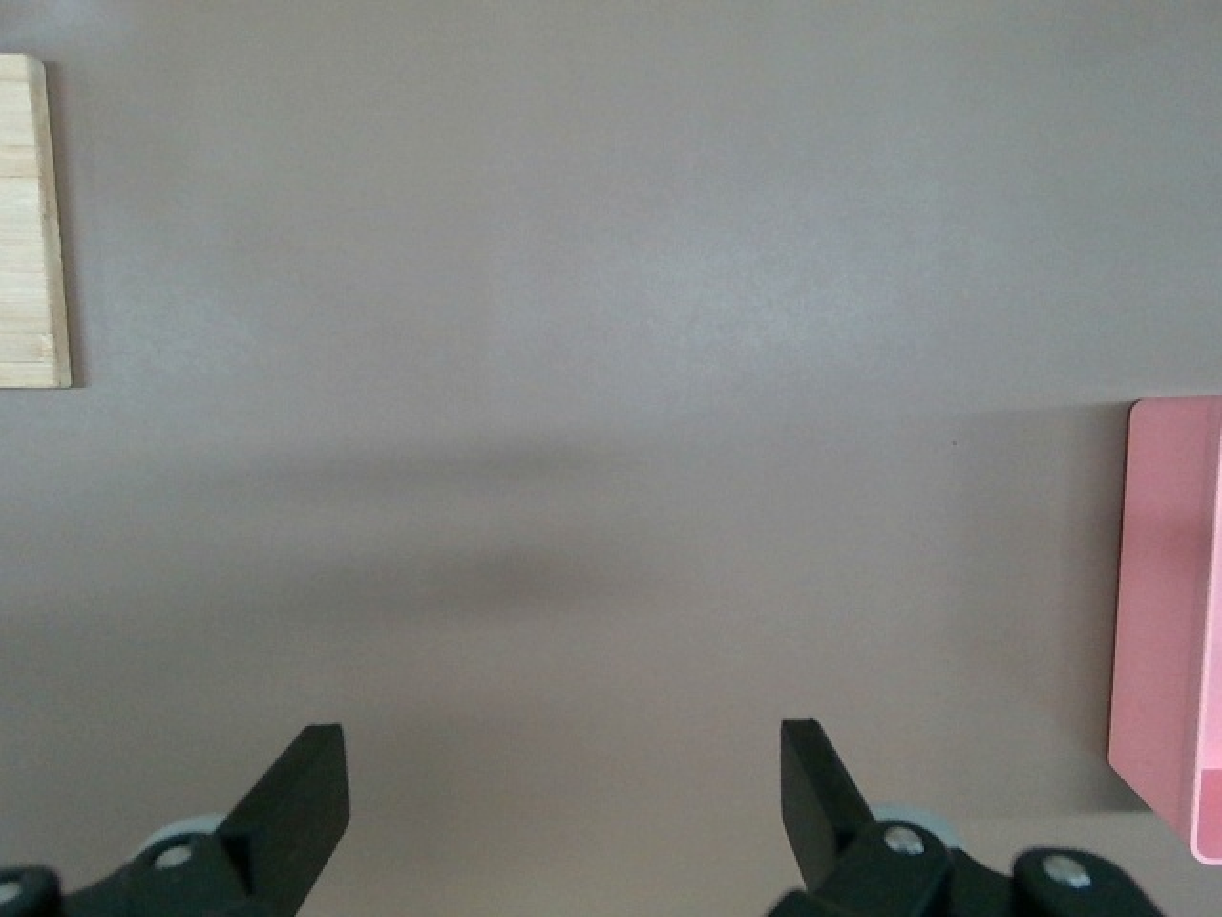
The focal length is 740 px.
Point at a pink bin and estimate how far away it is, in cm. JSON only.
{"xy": [1167, 595], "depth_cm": 51.5}
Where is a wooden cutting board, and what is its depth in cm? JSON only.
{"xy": [29, 222], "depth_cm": 53.3}
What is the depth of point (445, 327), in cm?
55.7
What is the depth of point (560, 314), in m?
0.555
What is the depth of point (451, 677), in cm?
59.1
